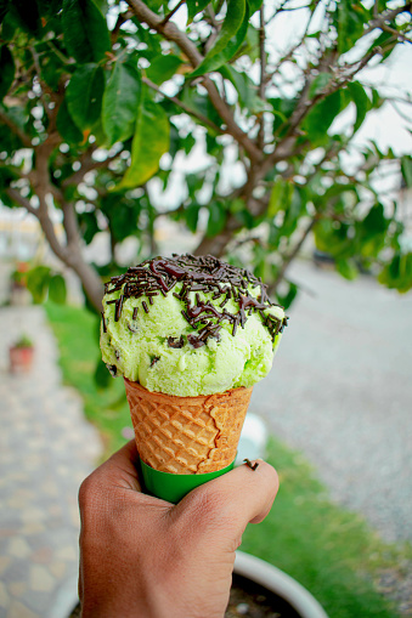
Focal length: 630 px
The green ice cream scoop has a width of 7.0cm.
The span of the waffle cone at [187, 429] from edge to edge is 4.5cm.
A straight line from the green paper cone holder at [175, 482] to the green ice cream scoop at [188, 327] would be 7.0cm long.
